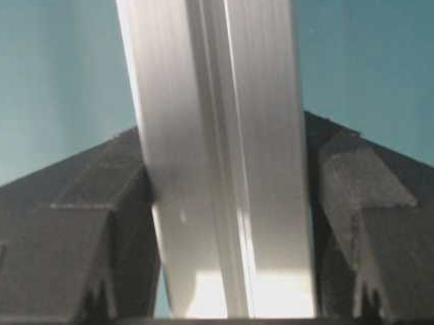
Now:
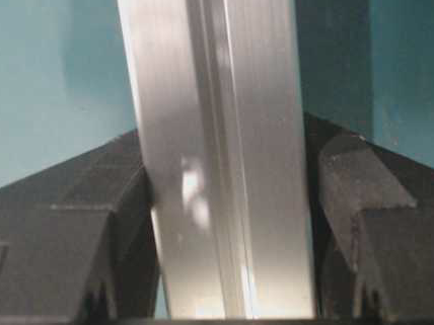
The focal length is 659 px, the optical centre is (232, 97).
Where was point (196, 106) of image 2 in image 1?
moved
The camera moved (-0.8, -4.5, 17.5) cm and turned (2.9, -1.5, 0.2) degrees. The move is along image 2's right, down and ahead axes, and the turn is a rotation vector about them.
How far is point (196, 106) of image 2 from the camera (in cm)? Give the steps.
In image 1: it moved, so can't triangulate
Estimated depth ≈ 11.1 cm
